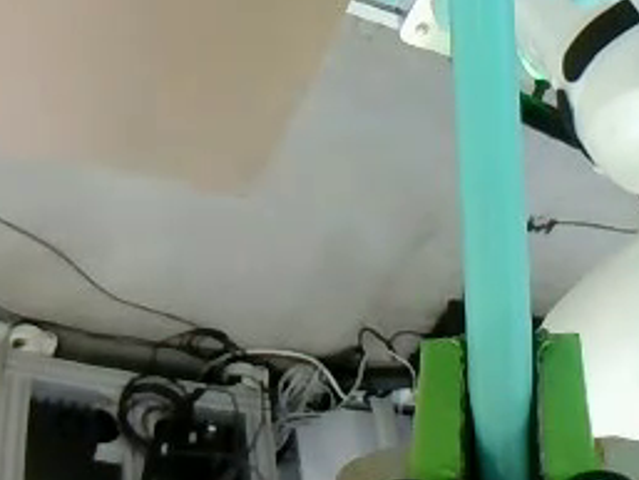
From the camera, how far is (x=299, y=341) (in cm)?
209.5

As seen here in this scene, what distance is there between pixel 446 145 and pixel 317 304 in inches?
19.63

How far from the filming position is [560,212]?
1893mm

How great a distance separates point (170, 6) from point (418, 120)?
4.039 ft

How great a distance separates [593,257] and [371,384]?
0.606m

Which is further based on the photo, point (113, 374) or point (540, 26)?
point (113, 374)

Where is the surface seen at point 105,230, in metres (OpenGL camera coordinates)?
(-0.434, 0.014, -1.803)

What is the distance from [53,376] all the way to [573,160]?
1.196 metres

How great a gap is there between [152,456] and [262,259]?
1.598 feet

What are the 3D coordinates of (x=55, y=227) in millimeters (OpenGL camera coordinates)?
(-536, 16, -1786)

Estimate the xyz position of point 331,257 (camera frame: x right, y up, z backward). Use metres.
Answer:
(0.025, -0.038, -1.916)

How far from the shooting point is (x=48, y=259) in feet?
6.058

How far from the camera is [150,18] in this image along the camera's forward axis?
0.492 m

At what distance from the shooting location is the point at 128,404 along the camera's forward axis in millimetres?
1916

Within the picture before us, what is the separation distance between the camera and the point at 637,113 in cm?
43.9

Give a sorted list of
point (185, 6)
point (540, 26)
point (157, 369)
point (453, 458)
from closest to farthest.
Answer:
point (453, 458) → point (185, 6) → point (540, 26) → point (157, 369)

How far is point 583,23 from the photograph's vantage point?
48.0 centimetres

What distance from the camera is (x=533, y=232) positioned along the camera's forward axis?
1.927 m

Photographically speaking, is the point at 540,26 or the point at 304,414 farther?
the point at 304,414

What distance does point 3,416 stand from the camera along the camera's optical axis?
178.3 cm

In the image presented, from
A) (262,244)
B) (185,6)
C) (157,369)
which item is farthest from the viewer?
(157,369)

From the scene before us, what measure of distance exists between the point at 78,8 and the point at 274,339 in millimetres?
1640

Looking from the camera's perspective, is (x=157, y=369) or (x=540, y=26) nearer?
(x=540, y=26)
